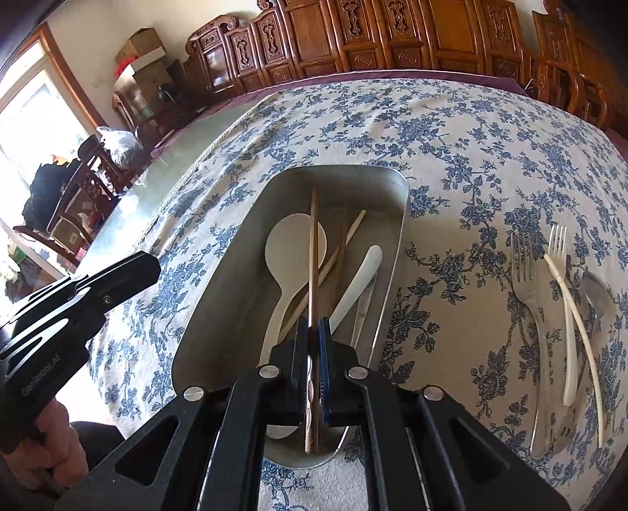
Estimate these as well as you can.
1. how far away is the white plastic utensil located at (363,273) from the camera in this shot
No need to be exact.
7 in
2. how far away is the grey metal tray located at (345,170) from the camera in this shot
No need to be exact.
8 in
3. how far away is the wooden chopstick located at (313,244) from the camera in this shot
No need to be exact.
6 in
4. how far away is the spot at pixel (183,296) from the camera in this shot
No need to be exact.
10 in
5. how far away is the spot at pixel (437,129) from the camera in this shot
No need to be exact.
11 in
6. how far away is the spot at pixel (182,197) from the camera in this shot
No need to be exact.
14 in
